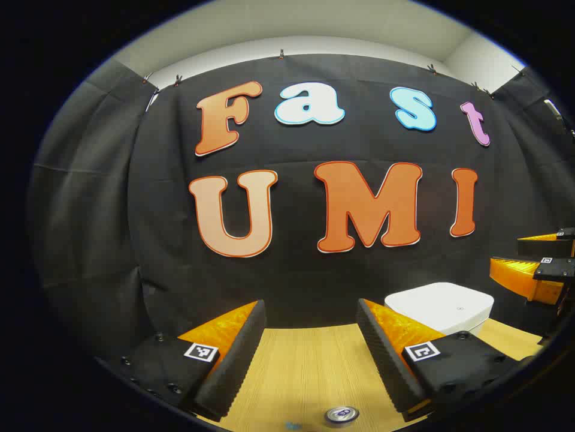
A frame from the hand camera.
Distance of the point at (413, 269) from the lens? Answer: 356 millimeters
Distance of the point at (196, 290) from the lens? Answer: 418 millimeters
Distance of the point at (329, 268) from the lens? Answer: 385 millimeters
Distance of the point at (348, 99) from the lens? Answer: 359 millimeters
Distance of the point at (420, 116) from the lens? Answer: 333 millimeters
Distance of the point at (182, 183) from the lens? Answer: 419 millimeters
